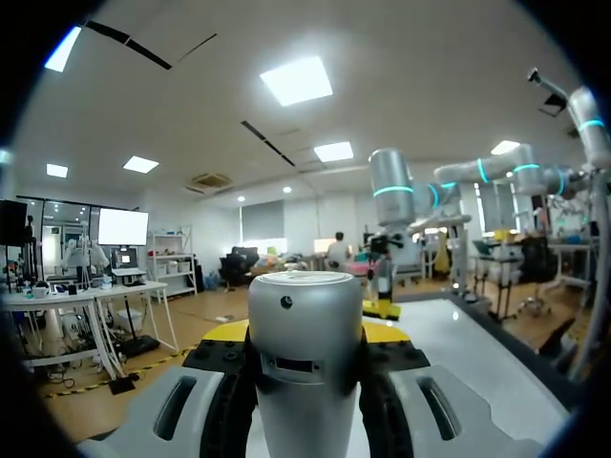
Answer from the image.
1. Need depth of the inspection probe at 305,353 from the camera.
About 6.7 centimetres.
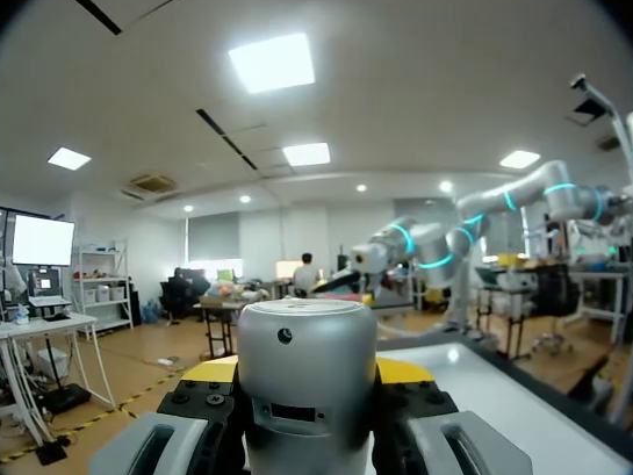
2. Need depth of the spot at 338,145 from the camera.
About 319.8 centimetres.
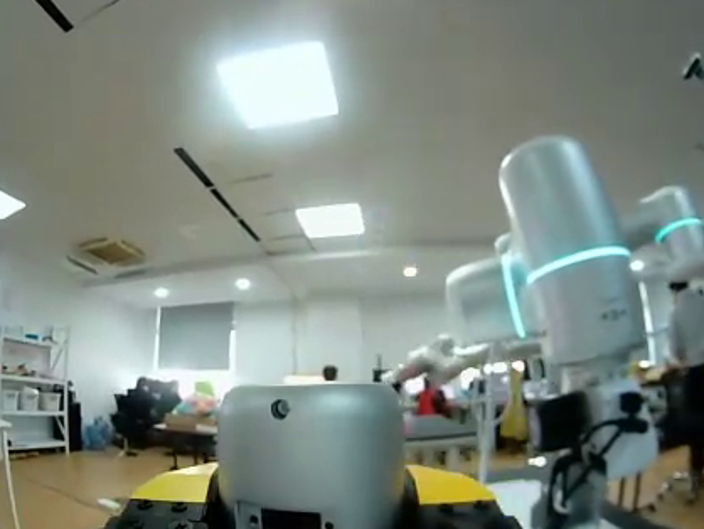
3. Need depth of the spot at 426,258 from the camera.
About 442.8 centimetres.
